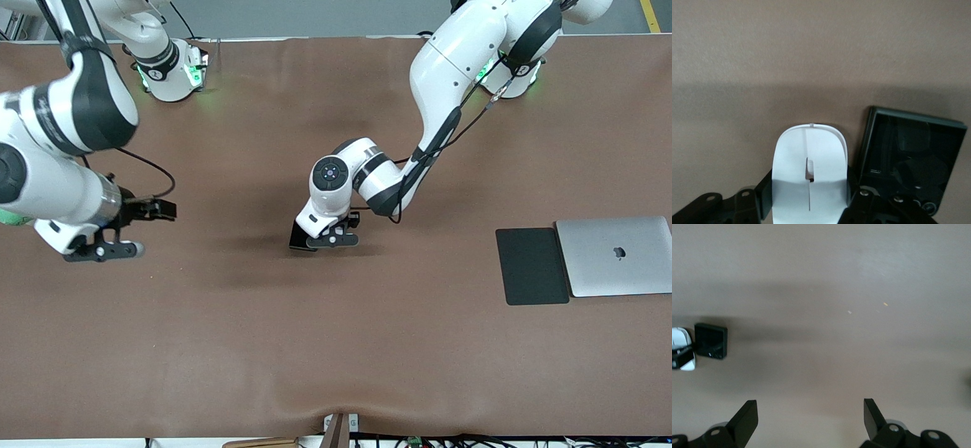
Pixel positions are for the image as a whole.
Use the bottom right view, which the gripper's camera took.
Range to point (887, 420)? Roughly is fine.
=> 50cm
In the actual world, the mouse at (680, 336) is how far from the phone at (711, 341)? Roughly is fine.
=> 7cm
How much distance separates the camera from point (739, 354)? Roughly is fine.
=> 46cm
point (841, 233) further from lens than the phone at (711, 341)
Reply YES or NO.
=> NO
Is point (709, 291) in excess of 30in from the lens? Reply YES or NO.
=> NO
